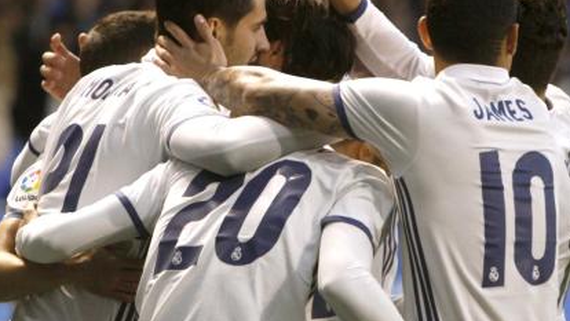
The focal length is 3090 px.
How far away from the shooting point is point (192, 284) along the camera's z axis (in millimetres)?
8123

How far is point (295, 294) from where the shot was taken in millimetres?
8189

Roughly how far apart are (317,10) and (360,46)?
35cm

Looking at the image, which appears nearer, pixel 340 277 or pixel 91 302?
pixel 340 277

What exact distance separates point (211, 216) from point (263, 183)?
0.67ft

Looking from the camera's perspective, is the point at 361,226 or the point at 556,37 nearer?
the point at 361,226

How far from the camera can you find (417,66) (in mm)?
9752

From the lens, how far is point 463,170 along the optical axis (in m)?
8.31

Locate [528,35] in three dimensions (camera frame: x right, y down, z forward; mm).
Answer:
(758, -391, 9621)

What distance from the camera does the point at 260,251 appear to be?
8135mm

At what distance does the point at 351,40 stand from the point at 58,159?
974 mm

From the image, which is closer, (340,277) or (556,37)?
(340,277)

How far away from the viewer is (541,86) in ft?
31.9

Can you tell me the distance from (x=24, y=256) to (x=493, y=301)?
1479 millimetres

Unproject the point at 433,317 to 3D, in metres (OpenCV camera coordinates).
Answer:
(0.40, 0.42, 8.35)

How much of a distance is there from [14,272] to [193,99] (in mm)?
795

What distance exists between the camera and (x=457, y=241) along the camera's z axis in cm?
829

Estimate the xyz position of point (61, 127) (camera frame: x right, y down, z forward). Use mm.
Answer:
(-677, -100, 9356)

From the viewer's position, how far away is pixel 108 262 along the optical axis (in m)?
8.97

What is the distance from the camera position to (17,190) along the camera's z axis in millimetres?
9726

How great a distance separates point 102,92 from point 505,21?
139 cm
